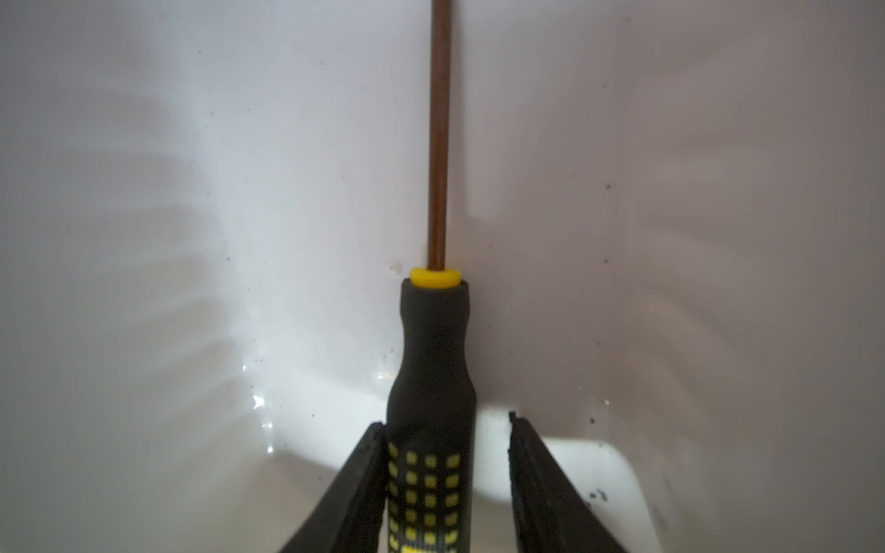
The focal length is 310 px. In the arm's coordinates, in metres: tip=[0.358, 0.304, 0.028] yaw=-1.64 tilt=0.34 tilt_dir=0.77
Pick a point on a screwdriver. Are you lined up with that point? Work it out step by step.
Screwdriver: at (431, 404)
Where the gripper would land: (442, 451)
Gap right in the picture: about -0.001 m
Gap up in the picture: about 0.018 m
Picture right, in the arm's axes = (cos(yaw), sin(yaw)) = (cos(-1.64), sin(-1.64)) = (-0.069, -0.998)
Picture up, in the arm's axes = (-sin(yaw), cos(yaw)) = (0.998, -0.069)
Move = gap right * picture right + gap up * picture up = -0.001 * (-0.069, -0.998) + 0.018 * (0.998, -0.069) = (0.018, 0.000) m
Goal = tip + move = (0.358, 0.304) + (0.018, 0.000) = (0.376, 0.304) m
Length of the move = sqrt(0.018^2 + 0.000^2) = 0.018 m
Lined up (within 0.02 m)? 0.018 < 0.02, so yes
